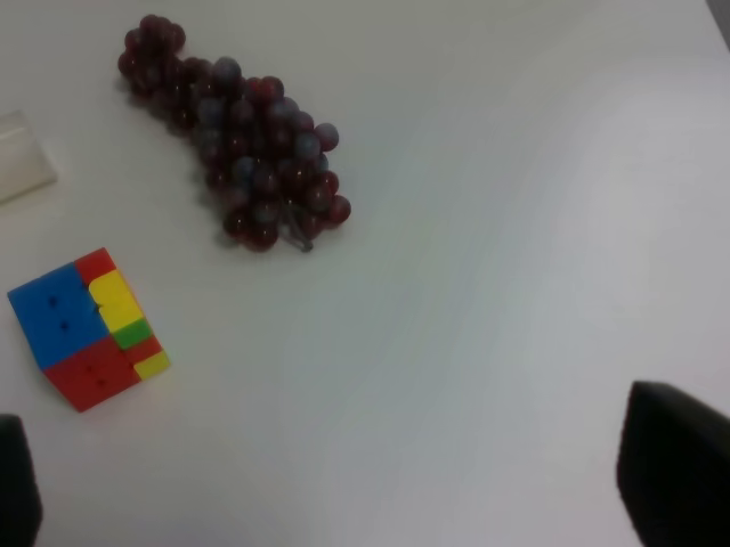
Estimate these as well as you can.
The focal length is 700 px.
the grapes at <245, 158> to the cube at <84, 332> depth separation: 8.0 cm
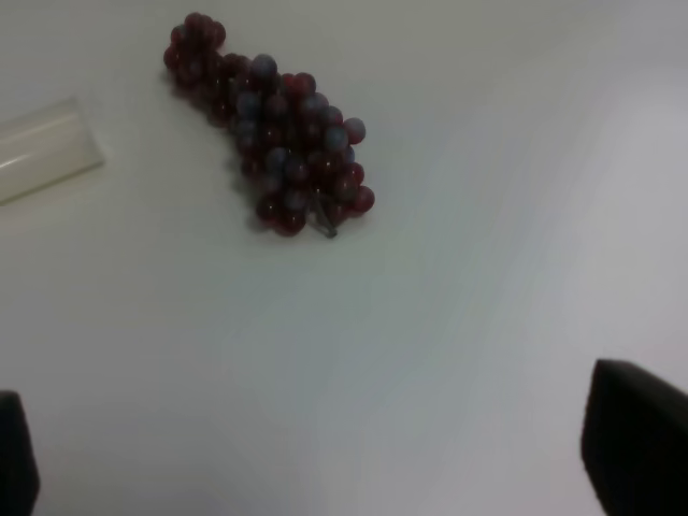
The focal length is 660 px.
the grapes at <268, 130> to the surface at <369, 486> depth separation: 8.5 cm
